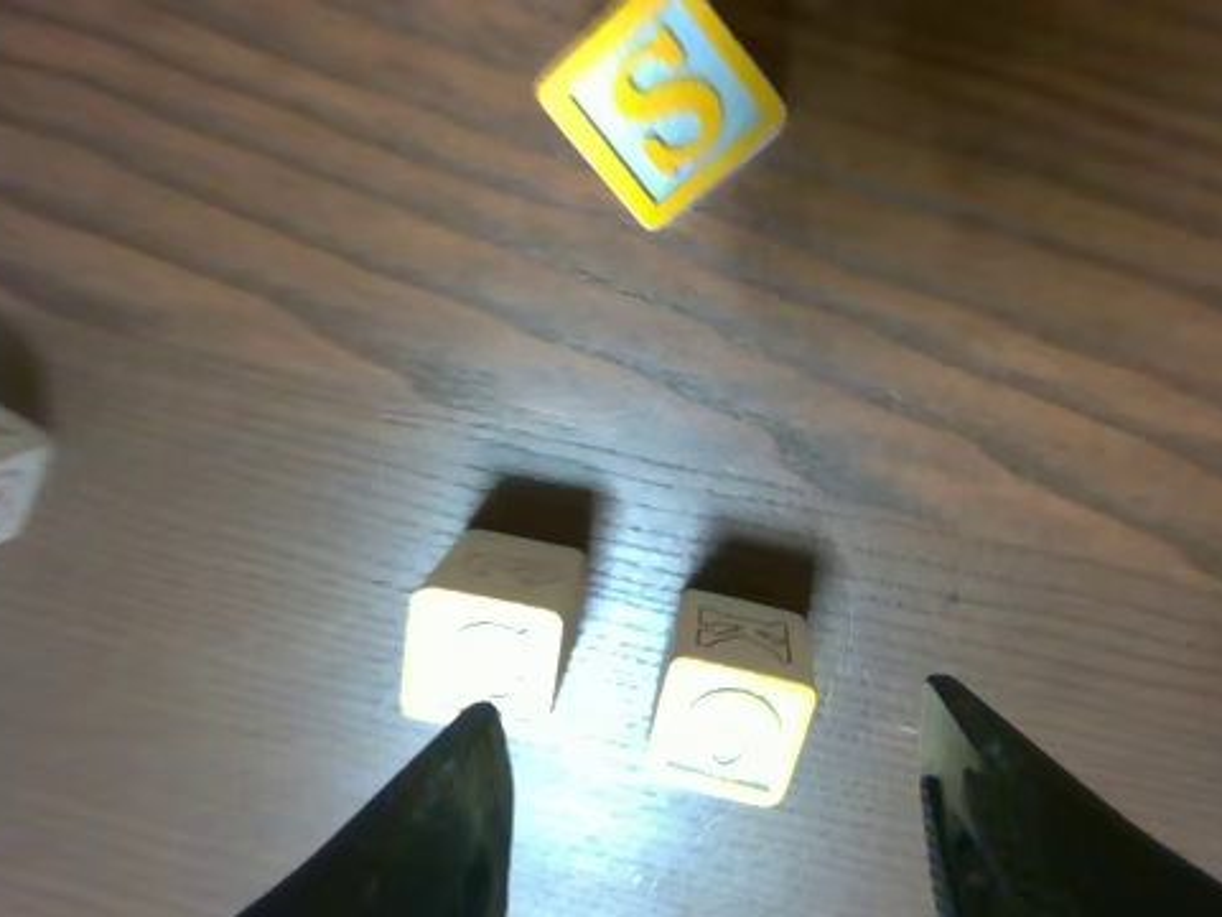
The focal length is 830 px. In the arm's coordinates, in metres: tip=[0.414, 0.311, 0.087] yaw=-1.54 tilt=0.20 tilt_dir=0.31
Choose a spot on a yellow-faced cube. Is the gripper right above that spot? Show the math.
Yellow-faced cube: at (739, 686)
Spot straight below the gripper: (714, 513)
Gap right in the picture ≈ 0.006 m
Gap up in the picture ≈ -0.026 m
Picture right, in the arm's axes = (cos(yaw), sin(yaw)) = (cos(-1.54), sin(-1.54)) = (0.031, -1.000)
Picture up, in the arm's axes = (-sin(yaw), cos(yaw)) = (1.000, 0.031)
Move = gap right × picture right + gap up × picture up = 0.006 × (0.031, -1.000) + (-0.026) × (1.000, 0.031) = (-0.026, -0.007) m
Goal = tip + move = (0.414, 0.311) + (-0.026, -0.007) = (0.388, 0.304) m
Length of the move = √((-0.026)² + (-0.007)²) = 0.027 m
Lined up (within 0.02 m)? 0.027 ≥ 0.02, so no
